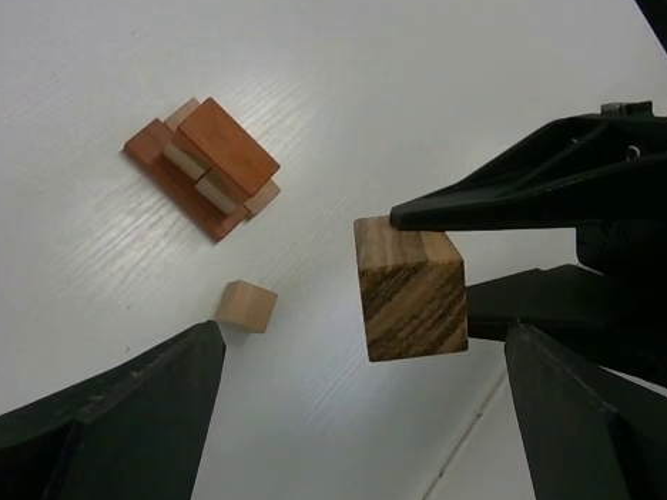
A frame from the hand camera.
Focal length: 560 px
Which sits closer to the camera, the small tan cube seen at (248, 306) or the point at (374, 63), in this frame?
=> The small tan cube seen at (248, 306), it seems.
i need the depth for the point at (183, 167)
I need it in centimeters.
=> 38.6 cm, roughly.
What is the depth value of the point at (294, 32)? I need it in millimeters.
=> Around 458 mm.
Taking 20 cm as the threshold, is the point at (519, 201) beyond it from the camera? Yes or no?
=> No
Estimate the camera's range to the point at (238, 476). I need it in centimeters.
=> 39.8 cm from the camera.
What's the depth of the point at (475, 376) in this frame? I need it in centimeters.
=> Approximately 49.2 cm.
